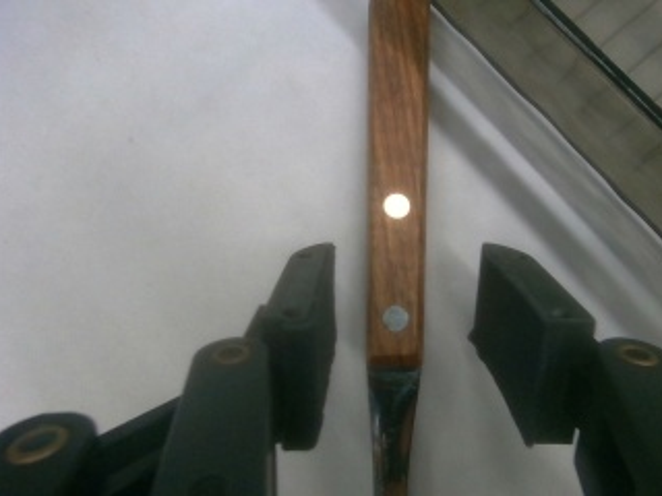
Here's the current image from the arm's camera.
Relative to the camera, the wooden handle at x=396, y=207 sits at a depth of 10.7cm.
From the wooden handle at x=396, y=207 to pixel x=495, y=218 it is 2.9cm.
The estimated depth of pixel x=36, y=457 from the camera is 5.4cm.
